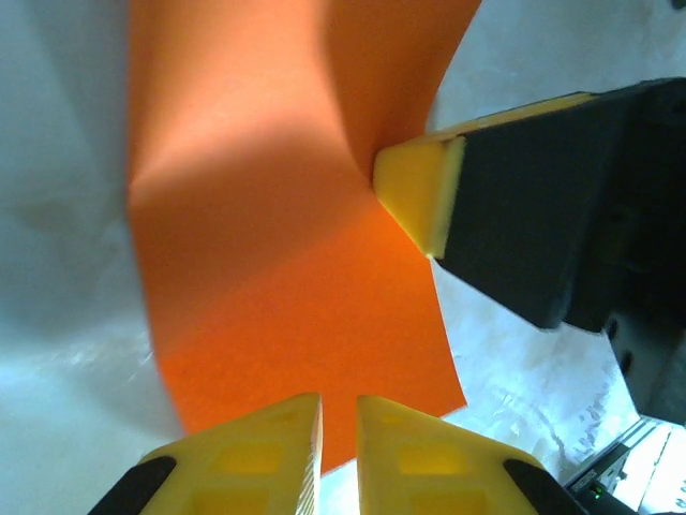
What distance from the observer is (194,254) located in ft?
0.368

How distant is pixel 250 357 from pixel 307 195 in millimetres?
53

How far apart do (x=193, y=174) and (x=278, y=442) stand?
68 mm

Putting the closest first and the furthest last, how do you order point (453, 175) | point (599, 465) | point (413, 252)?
point (453, 175) < point (413, 252) < point (599, 465)

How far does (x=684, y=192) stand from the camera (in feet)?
0.311

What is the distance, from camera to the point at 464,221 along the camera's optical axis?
11.0 cm

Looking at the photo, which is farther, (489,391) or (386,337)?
(489,391)

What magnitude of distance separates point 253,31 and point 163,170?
40 mm

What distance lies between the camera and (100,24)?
8.5 cm

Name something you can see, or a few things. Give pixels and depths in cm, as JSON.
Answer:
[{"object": "sheet", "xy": [279, 269], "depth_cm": 12.9}]

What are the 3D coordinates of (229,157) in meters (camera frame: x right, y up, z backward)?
(-0.028, 0.027, -0.109)

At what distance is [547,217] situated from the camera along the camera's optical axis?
3.95 inches

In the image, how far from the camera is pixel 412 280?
0.537 feet

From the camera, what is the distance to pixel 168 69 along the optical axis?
95 millimetres

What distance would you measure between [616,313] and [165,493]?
0.115 meters

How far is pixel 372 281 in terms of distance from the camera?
152mm

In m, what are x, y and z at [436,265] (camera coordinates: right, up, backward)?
(0.042, -0.002, -0.174)

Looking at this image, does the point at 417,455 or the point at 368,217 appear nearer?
the point at 417,455
